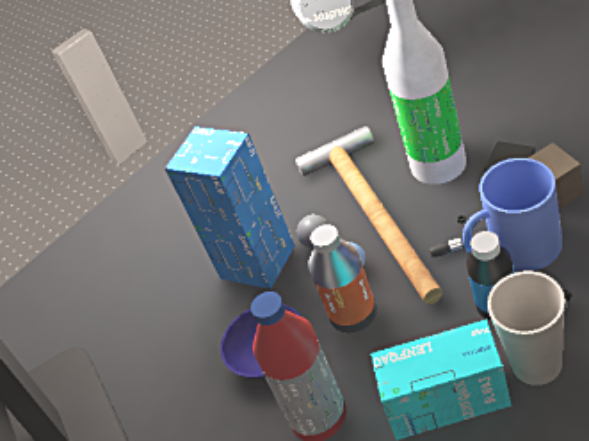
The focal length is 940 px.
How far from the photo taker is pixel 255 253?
1.150m

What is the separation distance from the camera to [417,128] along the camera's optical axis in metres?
1.171

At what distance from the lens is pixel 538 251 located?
1.077 m

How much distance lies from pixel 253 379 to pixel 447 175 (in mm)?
360

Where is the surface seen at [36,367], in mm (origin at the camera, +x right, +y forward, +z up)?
(-306, 1206, -173)

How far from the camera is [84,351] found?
1.202 metres

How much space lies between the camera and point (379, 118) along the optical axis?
1.359 metres

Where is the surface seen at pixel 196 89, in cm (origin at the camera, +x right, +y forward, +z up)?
(-29.0, 283.6, 39.1)

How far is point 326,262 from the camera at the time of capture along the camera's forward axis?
104.3 cm

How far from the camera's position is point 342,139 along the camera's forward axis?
1.309 metres

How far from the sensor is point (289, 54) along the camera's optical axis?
60.13 inches

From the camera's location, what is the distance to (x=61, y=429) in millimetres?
1105

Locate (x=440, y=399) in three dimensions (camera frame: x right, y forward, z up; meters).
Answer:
(0.148, 0.967, -0.179)
